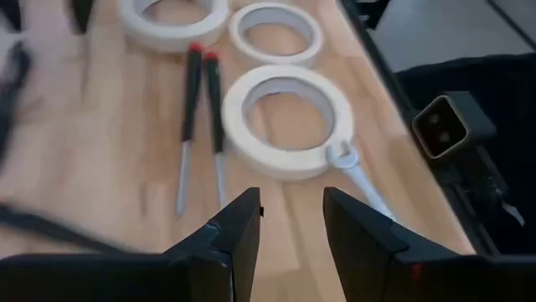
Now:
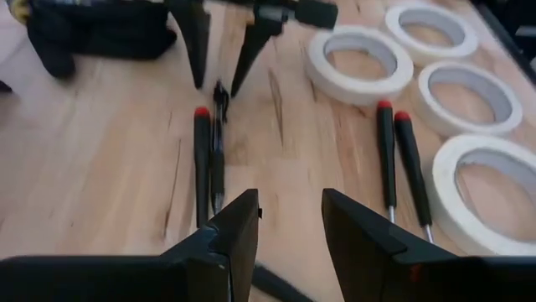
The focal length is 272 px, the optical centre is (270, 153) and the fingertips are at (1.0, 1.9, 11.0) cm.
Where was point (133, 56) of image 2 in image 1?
out of view
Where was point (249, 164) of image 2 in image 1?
[44, 122]
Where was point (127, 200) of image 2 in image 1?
out of view
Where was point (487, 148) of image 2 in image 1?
[281, 76]
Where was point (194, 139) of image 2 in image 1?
out of view
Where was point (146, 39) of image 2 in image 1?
out of view
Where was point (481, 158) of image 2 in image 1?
[277, 84]
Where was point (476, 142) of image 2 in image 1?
[273, 71]
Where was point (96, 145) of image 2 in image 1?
out of view
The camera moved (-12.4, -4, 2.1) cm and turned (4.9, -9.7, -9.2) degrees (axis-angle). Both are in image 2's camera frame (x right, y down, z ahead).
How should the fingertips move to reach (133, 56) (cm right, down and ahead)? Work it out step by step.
In image 1: out of view, so can't triangulate
Depth ≈ 28.6 cm
Right of the camera = (x - centre x) × depth / focal length = (133 - 270) × 28.6 / 272 = -14.4 cm
Down from the camera = (y - centre y) × depth / focal length = (56 - 153) × 28.6 / 272 = -10.2 cm
Offset = (right, down, depth) - fingertips = (-14.4, -10.2, 28.6) - (1.0, 1.9, 11.0) = (-15.4, -12.1, 17.6) cm
If I closed now, would that point be between the fingertips? no
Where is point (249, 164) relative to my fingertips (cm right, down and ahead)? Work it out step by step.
In image 1: (44, 122)
Lens distortion: small
Corrected for the turn = (44, 122) rotated by (-4.9, 9.7, 9.2) degrees = (119, 119)
Disparity in x = 119 - 249 = -130 px
Pixels from centre = 119 - 270 = -151 px
Depth = (focal length × move right - pixels from centre × move ahead) / disparity = (272 × (-12.4) - (-151) × 2.1) / (-130) = (-3372.8 - (-317.1)) / (-130) = -3055.7 / (-130) = 23.5 cm
Right of the camera = (x - centre x) × depth / focal length = (249 - 270) × 23.5 / 272 = -1.8 cm
Down from the camera = (y - centre y) × depth / focal length = (164 - 153) × 23.5 / 272 = 1.0 cm
Offset = (right, down, depth) - fingertips = (-1.8, 1.0, 23.5) - (1.0, 1.9, 11.0) = (-2.8, -0.9, 12.5) cm
If I closed now, would that point be between the fingertips? no
